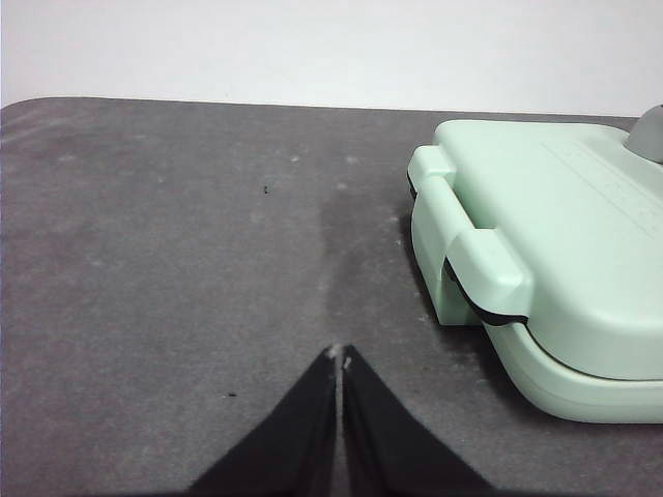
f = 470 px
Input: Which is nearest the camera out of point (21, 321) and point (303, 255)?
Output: Point (21, 321)
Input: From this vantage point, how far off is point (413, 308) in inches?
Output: Roughly 12.6 inches
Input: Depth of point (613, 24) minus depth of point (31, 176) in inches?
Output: Roughly 8.7 inches
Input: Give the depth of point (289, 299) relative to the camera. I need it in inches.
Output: Roughly 12.6 inches
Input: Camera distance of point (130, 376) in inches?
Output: Roughly 10.2 inches
